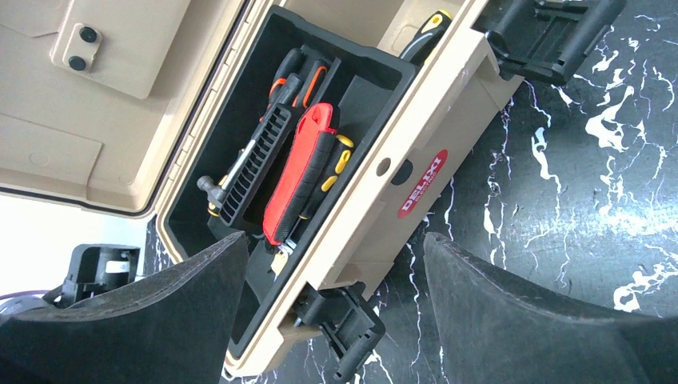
Which side border of the image, left or right, has less space between it and the toolbox seen at (x=147, y=114)? left
Measuring x from the photo's centre, increasing to the right, is the toolbox seen at (x=147, y=114)'s horizontal error negative or positive? negative
Quick one, camera's view: which side of the black latch seen at (x=544, y=34) is closer to the gripper, left or right? left
